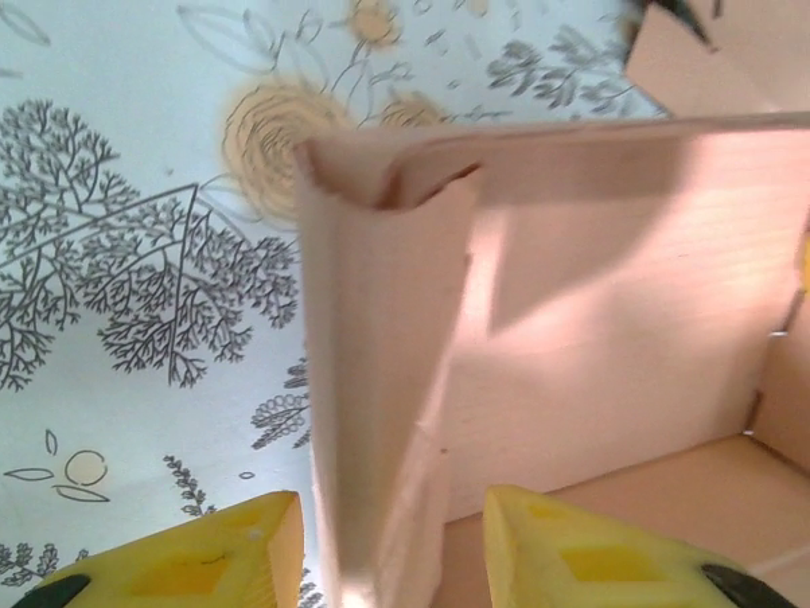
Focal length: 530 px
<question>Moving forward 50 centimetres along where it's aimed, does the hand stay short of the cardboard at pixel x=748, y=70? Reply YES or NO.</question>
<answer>NO</answer>
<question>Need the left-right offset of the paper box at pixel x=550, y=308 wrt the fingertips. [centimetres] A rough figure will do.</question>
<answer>From here, 4 centimetres right.</answer>
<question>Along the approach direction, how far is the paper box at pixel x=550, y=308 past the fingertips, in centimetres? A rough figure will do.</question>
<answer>4 centimetres along the approach axis.</answer>
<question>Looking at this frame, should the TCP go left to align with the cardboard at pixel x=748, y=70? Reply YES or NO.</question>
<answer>NO</answer>
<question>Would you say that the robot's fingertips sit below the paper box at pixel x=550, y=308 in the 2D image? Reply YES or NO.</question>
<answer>YES.</answer>
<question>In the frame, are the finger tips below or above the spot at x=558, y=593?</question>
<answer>The finger tips appear above the spot at x=558, y=593 in the frame.</answer>
